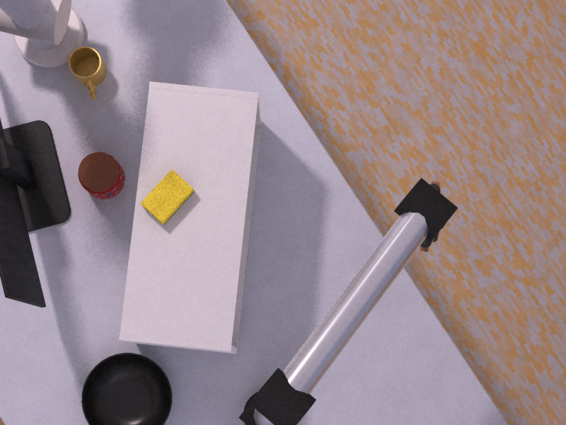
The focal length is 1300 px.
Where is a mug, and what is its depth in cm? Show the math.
Position in the image: (88, 68)
Edges: (75, 49), (100, 84)
Size in the image = √((100 − 75)² + (84 − 49)²) = 43 px
True size ≈ 8.7 cm
Distance from the camera = focal length × true size / size in the image = 1300 × 8.7 / 43 = 263.0 cm
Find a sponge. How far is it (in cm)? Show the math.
Position in the image: (168, 197)
Edges: (151, 214), (183, 180)
Size in the image = √((183 − 151)² + (214 − 180)²) = 47 px
True size ≈ 8.5 cm
Distance from the camera = focal length × true size / size in the image = 1300 × 8.5 / 47 = 235.1 cm
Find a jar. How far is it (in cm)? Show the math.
Position in the image: (101, 175)
Edges: (84, 158), (118, 192)
Size in the image = √((118 − 84)² + (192 − 158)²) = 48 px
True size ≈ 10.2 cm
Distance from the camera = focal length × true size / size in the image = 1300 × 10.2 / 48 = 276.2 cm
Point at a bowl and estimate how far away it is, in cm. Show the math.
Position in the image: (126, 392)
Edges: (83, 388), (170, 388)
Size in the image = 170 − 83 = 87 px
True size ≈ 17.4 cm
Distance from the camera = focal length × true size / size in the image = 1300 × 17.4 / 87 = 260.0 cm
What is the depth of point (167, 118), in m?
2.422
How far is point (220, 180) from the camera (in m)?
2.408
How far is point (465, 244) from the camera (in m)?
3.429
